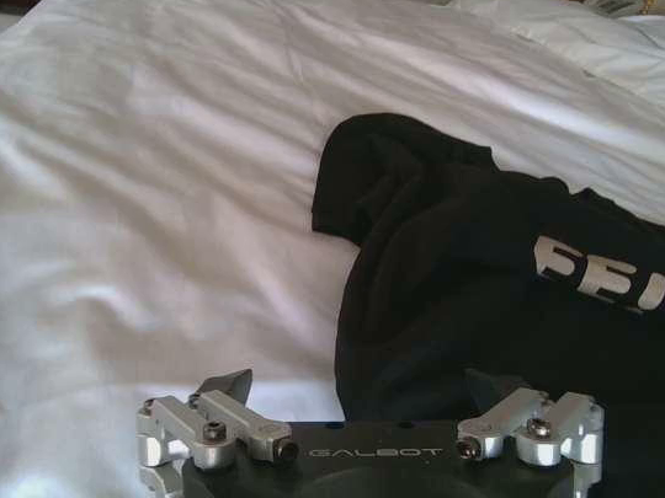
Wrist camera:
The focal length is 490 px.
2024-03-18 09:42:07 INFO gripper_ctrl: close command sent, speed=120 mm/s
Query: Is the black fabric near [517, 300] farther from the camera than the spot at pixel [494, 85]?
Result: No.
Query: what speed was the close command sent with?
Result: the close command was sent with a speed of 120 mm/s.
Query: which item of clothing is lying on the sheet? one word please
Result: shirt
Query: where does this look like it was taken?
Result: on a bed with rumpled bedding
Query: What's nearer the camera in this picture, the spot at pixel [257, 442] or the spot at pixel [190, 346]?
Result: Pretty sure it's the spot at pixel [257, 442].
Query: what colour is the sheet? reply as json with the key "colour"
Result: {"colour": "white"}
